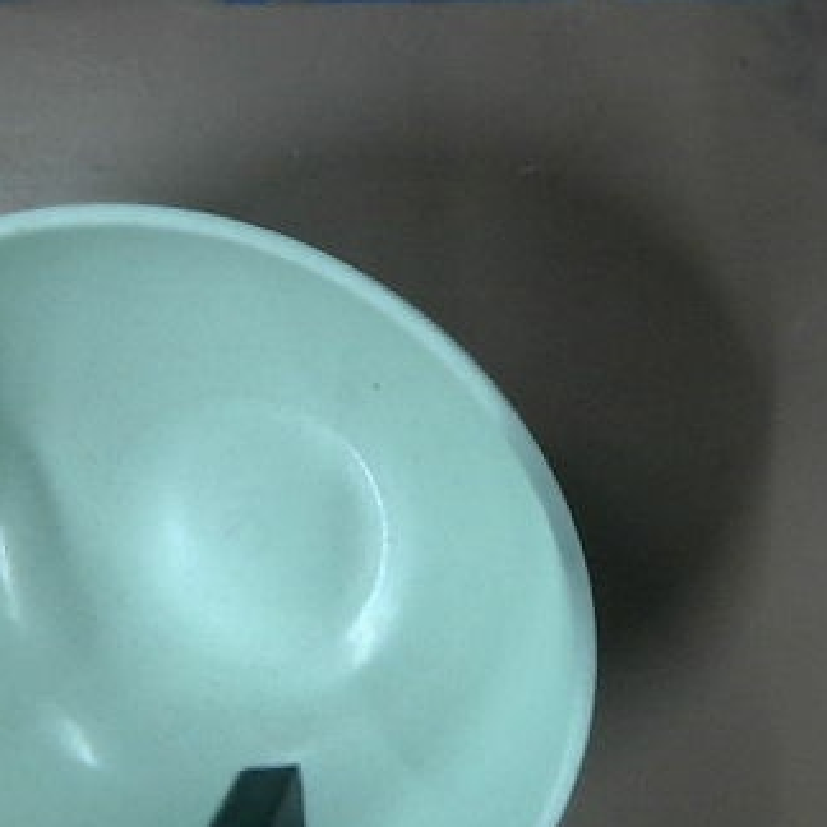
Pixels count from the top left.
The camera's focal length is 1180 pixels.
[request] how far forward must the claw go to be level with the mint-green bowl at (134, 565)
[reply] Approx. 7.1 cm
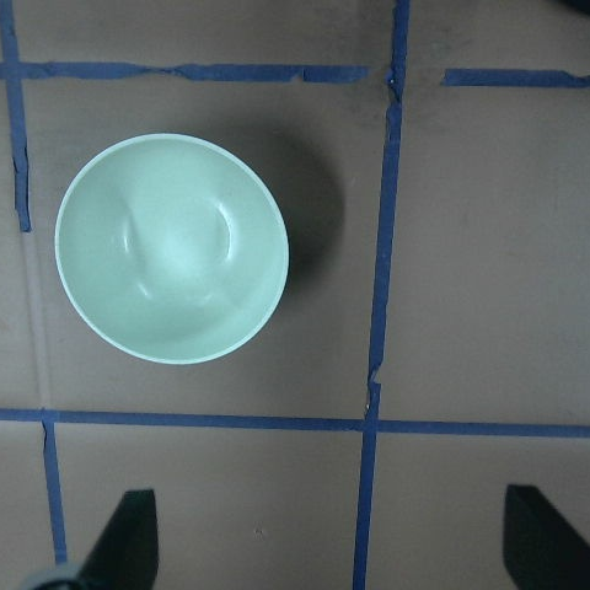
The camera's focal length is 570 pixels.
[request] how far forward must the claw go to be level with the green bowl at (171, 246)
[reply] Approx. 22.7 cm
